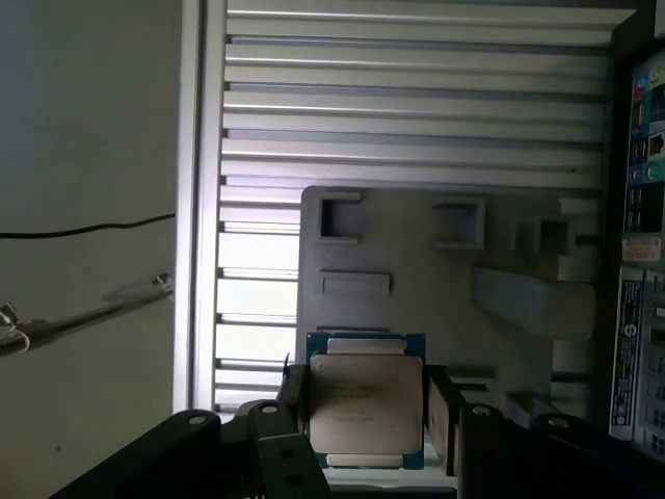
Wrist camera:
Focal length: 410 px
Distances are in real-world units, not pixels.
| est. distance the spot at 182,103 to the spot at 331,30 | 14.1 centimeters. |
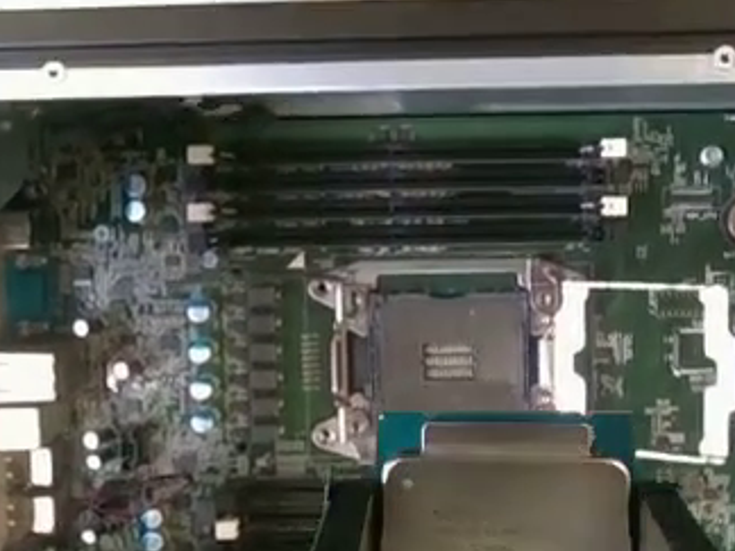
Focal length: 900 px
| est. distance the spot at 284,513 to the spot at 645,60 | 22.7 centimeters. |
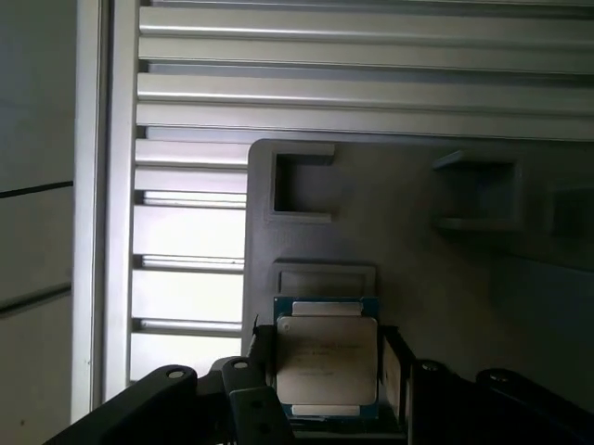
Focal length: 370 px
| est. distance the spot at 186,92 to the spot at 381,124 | 11.9 centimeters. |
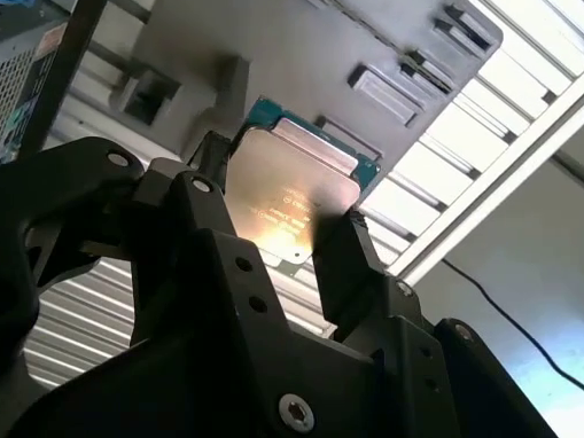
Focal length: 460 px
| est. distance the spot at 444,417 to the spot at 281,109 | 8.7 centimeters. |
